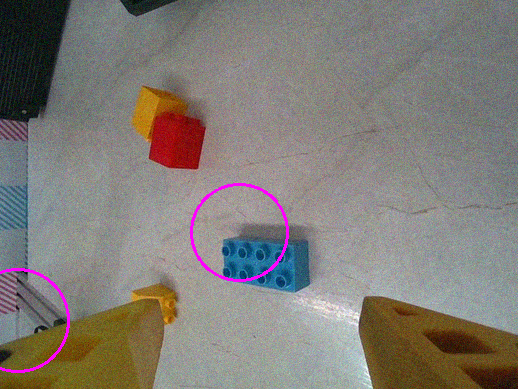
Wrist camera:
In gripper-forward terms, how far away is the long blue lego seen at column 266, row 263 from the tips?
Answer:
108 mm
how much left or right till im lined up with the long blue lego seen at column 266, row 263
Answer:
right: 6 mm
